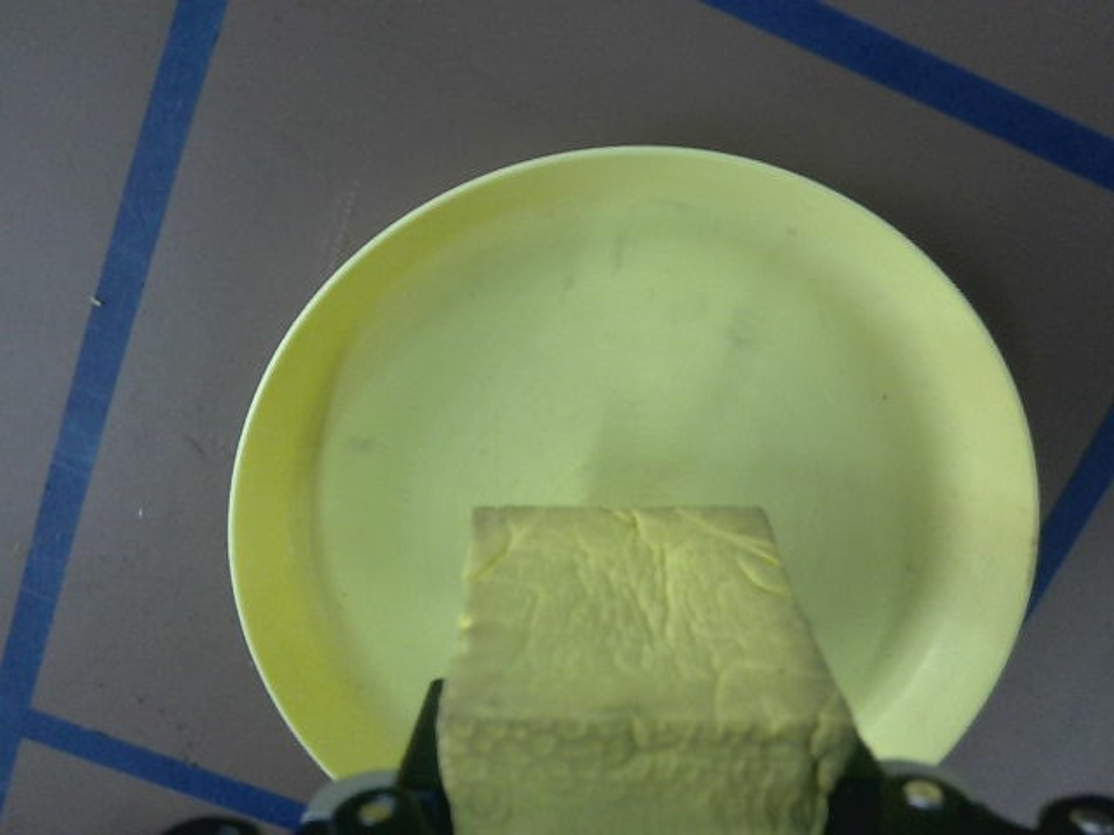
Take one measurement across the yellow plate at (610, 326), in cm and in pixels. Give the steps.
Actual size ≈ 18.1 cm
Edges: (235, 467), (1030, 448)
Size in pixels = sqrt((1030 - 235)^2 + (467 - 448)^2) = 795 px
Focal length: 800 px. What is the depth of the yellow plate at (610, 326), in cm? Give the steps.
Depth = focal length * actual size / size in pixels = 800 * 18.1 / 795 = 18.2 cm
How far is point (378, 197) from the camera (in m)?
0.185
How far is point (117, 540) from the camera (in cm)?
20.7
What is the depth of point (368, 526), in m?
0.200
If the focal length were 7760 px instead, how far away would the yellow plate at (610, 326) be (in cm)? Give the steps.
Depth = focal length * actual size / size in pixels = 7760 * 18.1 / 795 = 176.7 cm
